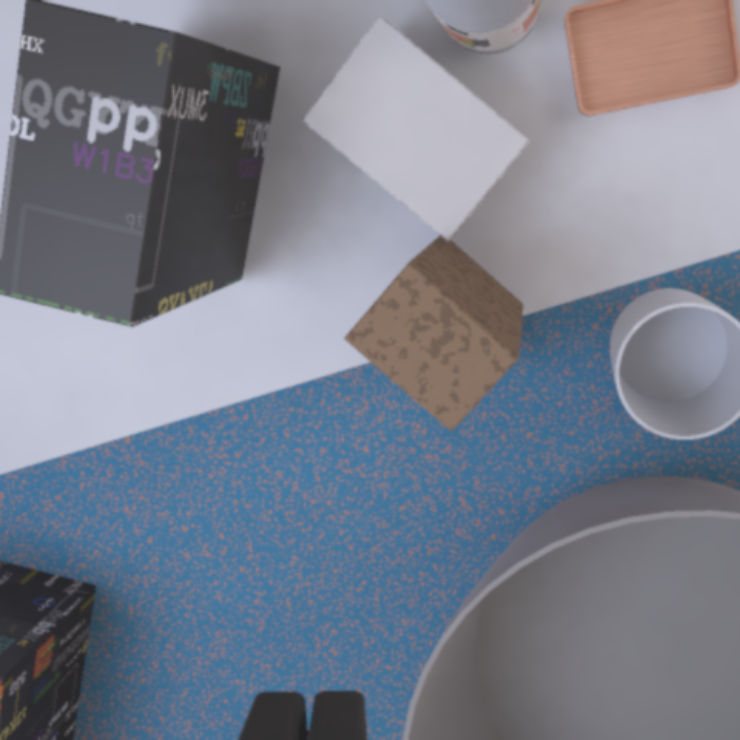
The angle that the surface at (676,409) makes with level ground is 87°.
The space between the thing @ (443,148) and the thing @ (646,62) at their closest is 0.025 metres.
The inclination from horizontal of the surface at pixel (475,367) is 0°.
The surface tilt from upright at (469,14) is 20°.
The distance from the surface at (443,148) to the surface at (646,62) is 0.106 metres.
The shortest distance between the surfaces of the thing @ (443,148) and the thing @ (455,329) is 0.005 metres.
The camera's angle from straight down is 16°.
